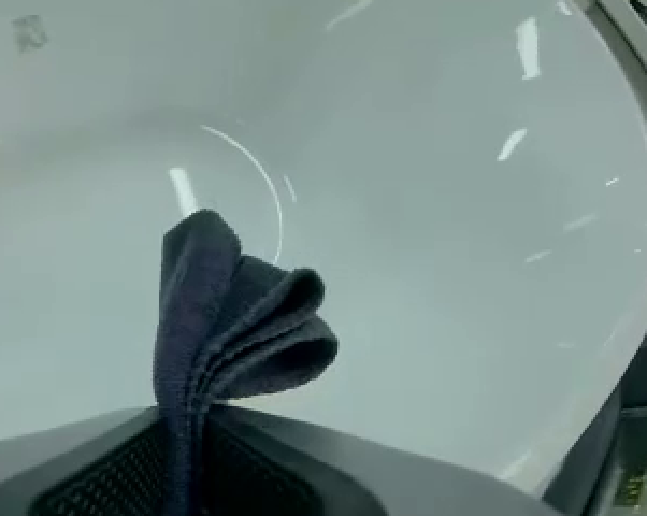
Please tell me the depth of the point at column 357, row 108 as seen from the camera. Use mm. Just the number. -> 558
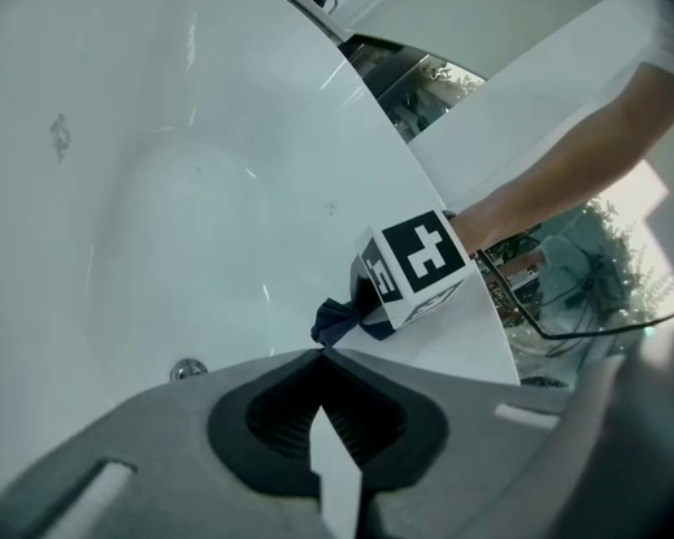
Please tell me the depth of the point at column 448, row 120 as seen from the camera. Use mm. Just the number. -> 365
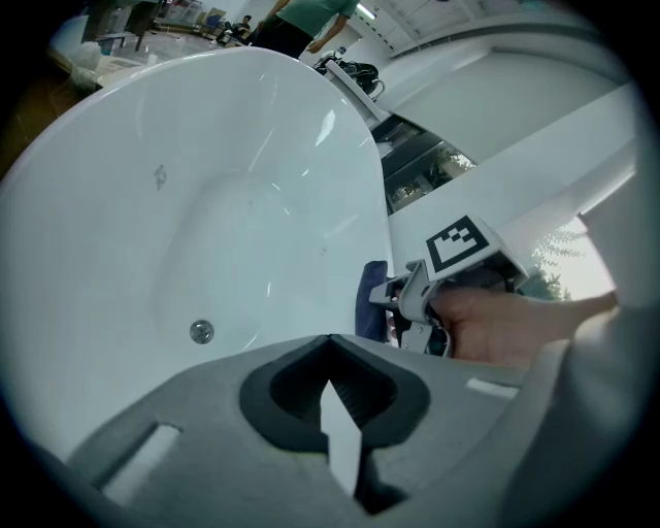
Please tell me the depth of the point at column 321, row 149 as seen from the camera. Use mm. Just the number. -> 656
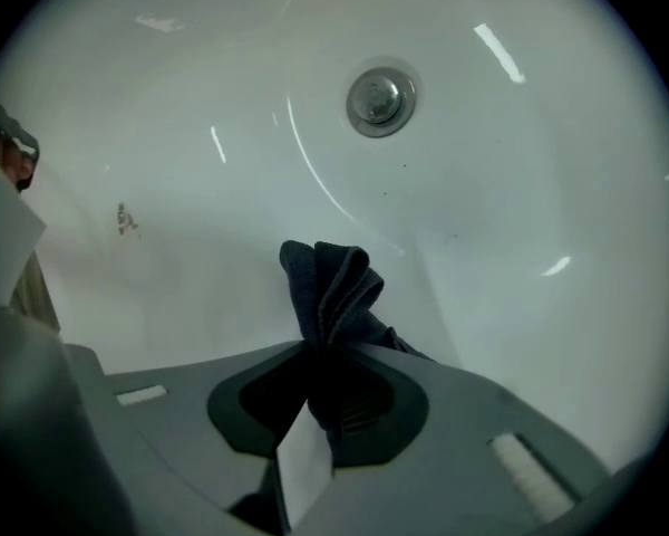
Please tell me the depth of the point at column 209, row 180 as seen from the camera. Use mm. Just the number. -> 138
